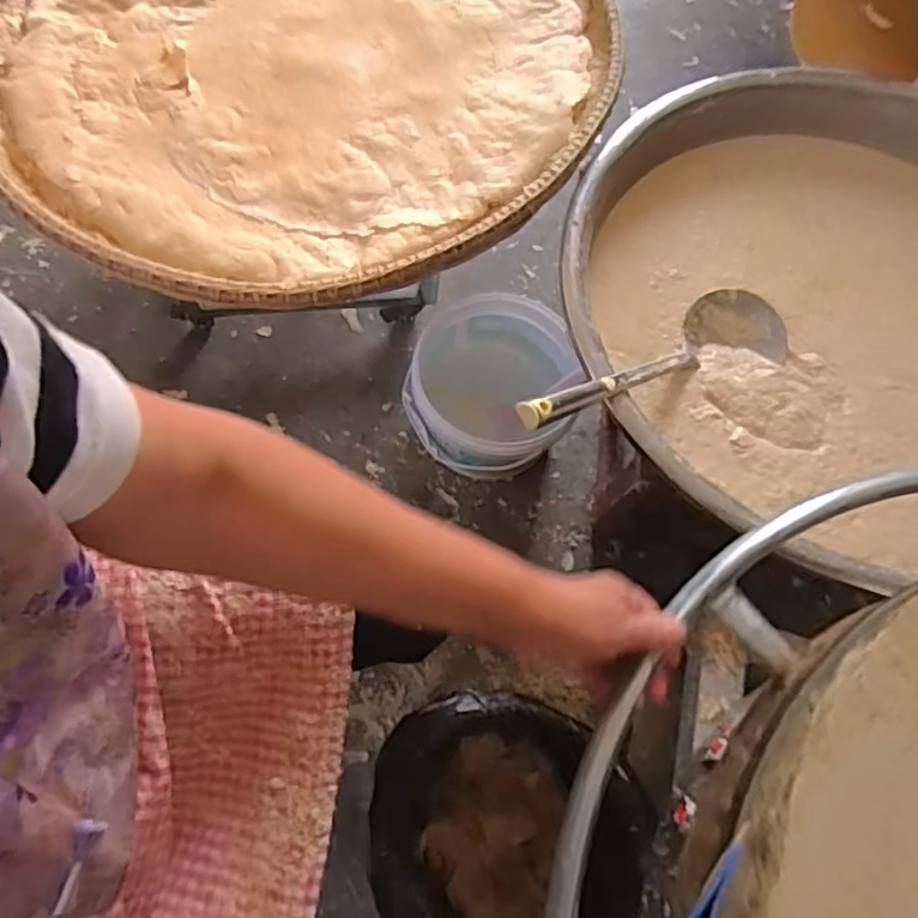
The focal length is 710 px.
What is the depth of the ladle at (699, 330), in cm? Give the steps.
Endpoints: (516, 406), (787, 332)
Real size ~ 27.6 cm
Apparent size = sqrt((787 - 516)**2 + (406 - 332)**2) = 281 px
Depth = focal length * real size / apparent size = 710 * 27.6 / 281 = 69.7 cm
